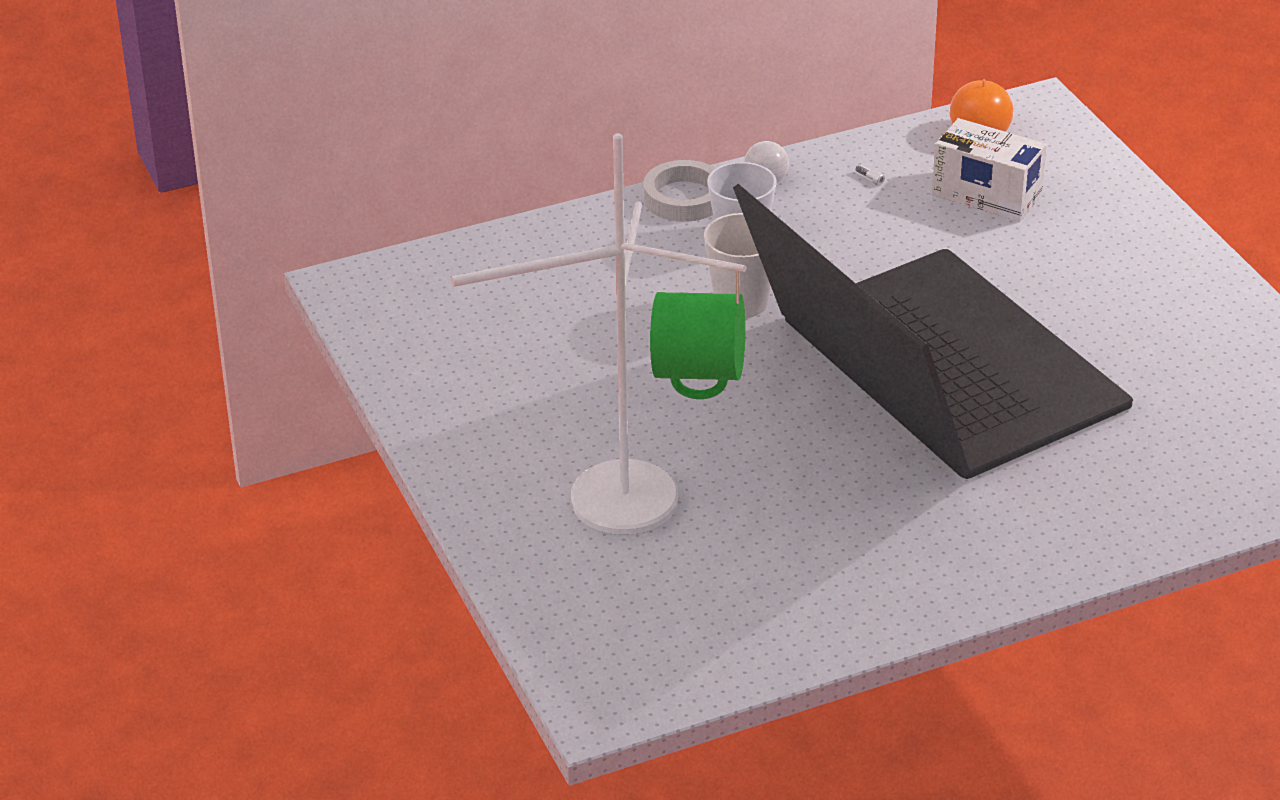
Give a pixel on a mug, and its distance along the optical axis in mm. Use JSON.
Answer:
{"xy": [697, 339], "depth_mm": 2873}

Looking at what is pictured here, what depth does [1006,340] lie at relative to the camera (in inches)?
132.46

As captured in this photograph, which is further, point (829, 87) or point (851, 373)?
point (829, 87)

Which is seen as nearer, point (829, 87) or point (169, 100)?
point (829, 87)

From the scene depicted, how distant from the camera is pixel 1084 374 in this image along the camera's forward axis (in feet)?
10.867

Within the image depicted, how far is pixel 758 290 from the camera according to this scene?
3.398 m

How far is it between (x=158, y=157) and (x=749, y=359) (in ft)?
5.380

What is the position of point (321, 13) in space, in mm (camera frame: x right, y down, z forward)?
(-413, -502, 3729)

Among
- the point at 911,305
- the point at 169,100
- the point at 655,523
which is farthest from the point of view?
the point at 169,100

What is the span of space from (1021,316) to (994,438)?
0.234m

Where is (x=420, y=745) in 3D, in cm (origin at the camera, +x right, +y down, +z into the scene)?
(-28.5, 44.8, 372.4)

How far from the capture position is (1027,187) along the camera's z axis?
11.667 feet

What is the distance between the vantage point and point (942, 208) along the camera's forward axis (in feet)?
11.807

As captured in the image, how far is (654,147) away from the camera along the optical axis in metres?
4.081

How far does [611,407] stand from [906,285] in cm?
41.3

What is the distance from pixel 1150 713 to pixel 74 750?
140.1 cm

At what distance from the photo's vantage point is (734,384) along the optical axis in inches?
130.89

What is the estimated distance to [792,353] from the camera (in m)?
3.369
